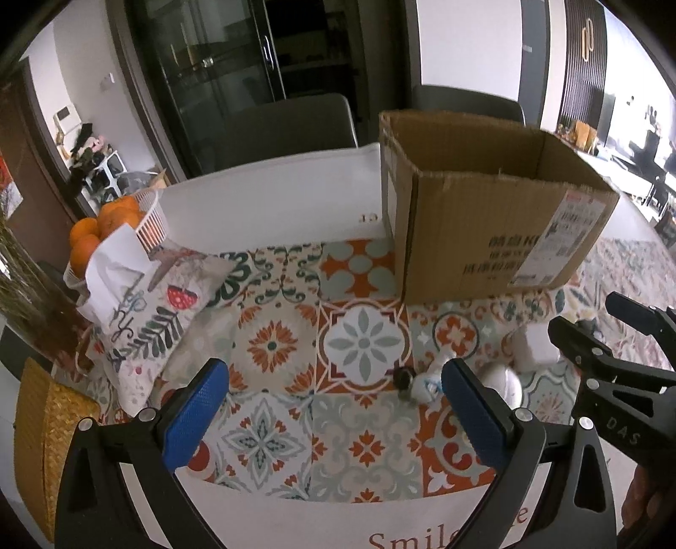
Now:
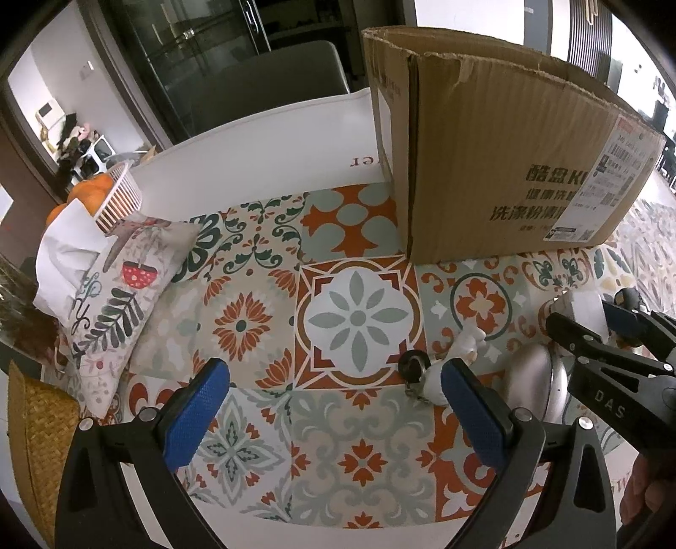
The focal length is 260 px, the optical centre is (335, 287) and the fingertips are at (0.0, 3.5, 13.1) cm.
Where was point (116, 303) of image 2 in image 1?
[159, 319]
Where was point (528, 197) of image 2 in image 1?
[491, 257]
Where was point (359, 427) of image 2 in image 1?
[364, 421]
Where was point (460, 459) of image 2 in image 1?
[440, 446]
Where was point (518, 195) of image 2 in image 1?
[483, 257]
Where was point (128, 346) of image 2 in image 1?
[166, 357]
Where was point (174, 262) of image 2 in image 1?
[210, 290]
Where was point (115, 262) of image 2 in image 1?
[160, 284]
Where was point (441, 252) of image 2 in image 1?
[427, 296]
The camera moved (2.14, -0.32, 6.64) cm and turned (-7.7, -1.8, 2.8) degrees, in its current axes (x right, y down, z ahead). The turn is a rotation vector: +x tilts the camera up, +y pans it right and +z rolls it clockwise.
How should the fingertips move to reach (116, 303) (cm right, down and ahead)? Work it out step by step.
In image 1: (159, 319)
Lens distortion: too large to triangulate
Estimated depth ≈ 17.8 cm
Right of the camera ≈ -20.3 cm
Down from the camera ≈ 1.5 cm
From the fingertips = (right, down, depth) - fingertips = (-20.3, 1.5, 17.8) - (0.0, 3.5, 13.1) = (-20.3, -2.0, 4.7) cm
Would closing now pinch that exact spot? no
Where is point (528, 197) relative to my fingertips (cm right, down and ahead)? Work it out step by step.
In image 1: (491, 257)
Lens distortion: too large to triangulate
Estimated depth ≈ 12.0 cm
Right of the camera ≈ 11.9 cm
Down from the camera ≈ -5.5 cm
From the fingertips = (right, down, depth) - fingertips = (11.9, -5.5, 12.0) - (0.0, 3.5, 13.1) = (11.9, -9.0, -1.1) cm
Would closing now pinch that exact spot? no
